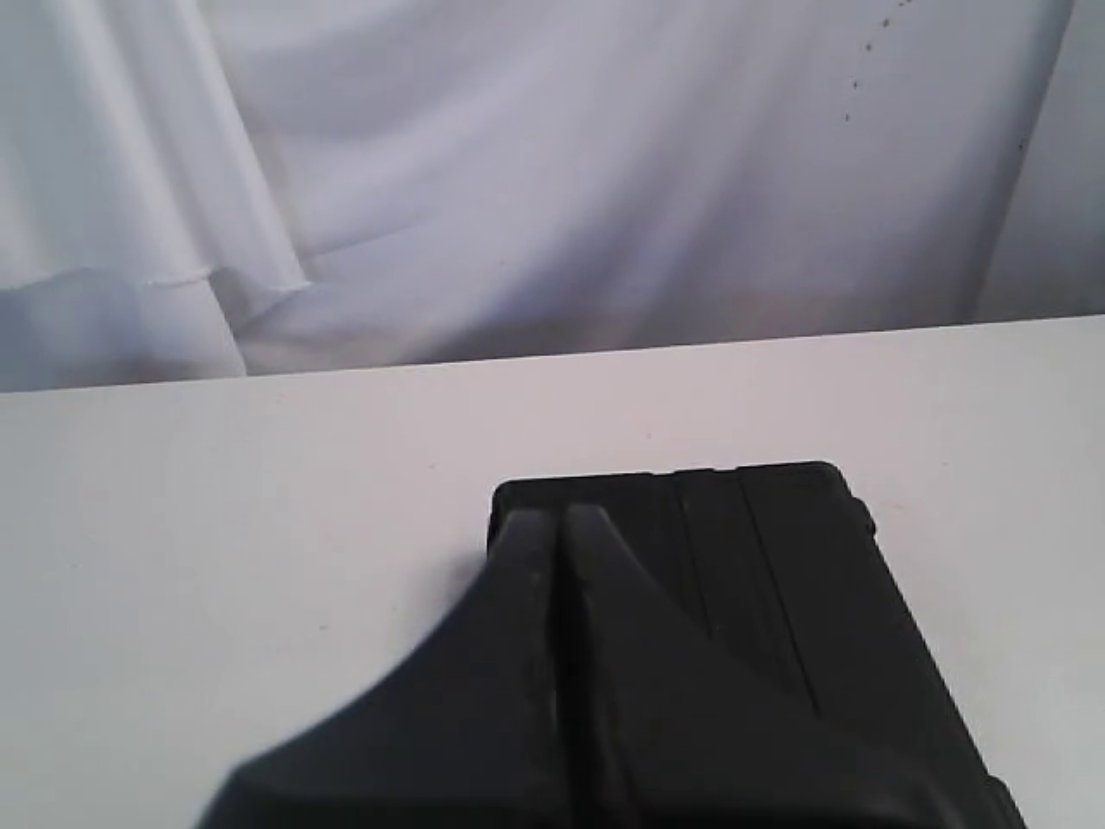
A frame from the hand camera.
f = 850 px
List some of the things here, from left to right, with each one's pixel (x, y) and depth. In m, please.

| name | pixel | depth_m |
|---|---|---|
| white curtain | [189, 187] | 0.790 |
| black plastic case | [781, 567] | 0.444 |

